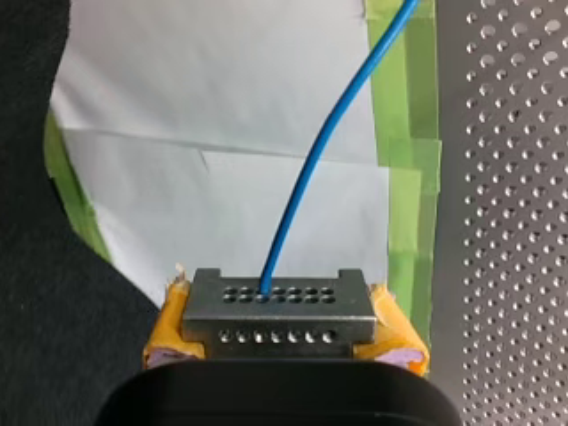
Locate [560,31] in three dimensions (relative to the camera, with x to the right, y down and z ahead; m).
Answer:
(0.180, -0.118, 0.357)

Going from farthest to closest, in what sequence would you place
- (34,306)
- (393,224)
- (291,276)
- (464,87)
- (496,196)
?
(34,306) → (291,276) → (393,224) → (496,196) → (464,87)

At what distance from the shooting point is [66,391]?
59.0cm

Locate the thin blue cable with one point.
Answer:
[318, 151]

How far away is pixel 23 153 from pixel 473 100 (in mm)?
476

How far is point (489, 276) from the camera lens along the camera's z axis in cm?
46.4

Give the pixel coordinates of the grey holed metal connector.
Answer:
[279,307]

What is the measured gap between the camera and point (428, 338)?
0.524 metres

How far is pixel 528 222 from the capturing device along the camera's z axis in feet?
1.404

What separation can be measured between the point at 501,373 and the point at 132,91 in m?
0.453

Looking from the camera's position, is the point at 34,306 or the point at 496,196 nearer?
the point at 496,196

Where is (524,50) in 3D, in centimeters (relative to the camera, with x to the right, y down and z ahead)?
(16.3, -11.0, 37.1)

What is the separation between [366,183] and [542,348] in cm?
21.3

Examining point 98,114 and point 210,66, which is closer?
point 210,66

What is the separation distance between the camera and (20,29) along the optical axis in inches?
19.32

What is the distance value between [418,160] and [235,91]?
17.4cm

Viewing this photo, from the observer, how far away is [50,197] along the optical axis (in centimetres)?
66.6

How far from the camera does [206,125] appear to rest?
1.719 ft

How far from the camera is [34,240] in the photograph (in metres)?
0.637
